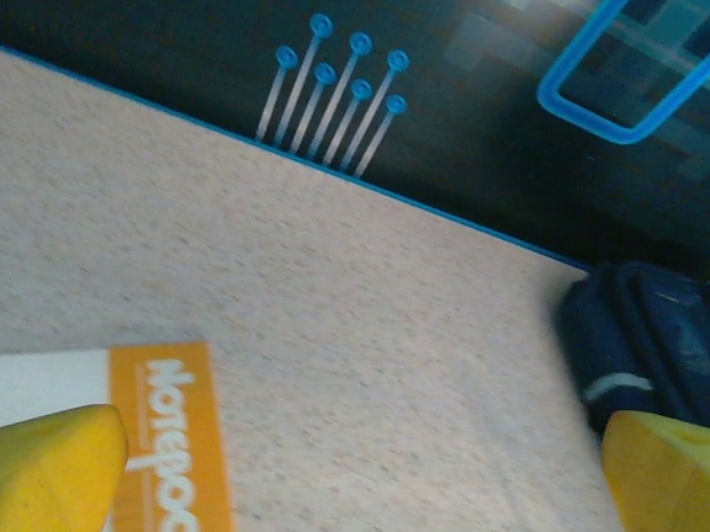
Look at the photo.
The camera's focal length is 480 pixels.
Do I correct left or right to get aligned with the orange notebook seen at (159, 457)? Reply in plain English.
To grasp the orange notebook seen at (159, 457), the jaws have to slide left.
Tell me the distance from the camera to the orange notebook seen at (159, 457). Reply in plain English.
In this image, the depth of the orange notebook seen at (159, 457) is roughly 26.8 cm.
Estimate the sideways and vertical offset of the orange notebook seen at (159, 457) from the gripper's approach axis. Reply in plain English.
To center the orange notebook seen at (159, 457) on the tool axis, the gripper moves 11.4 cm left and 14.9 cm down.
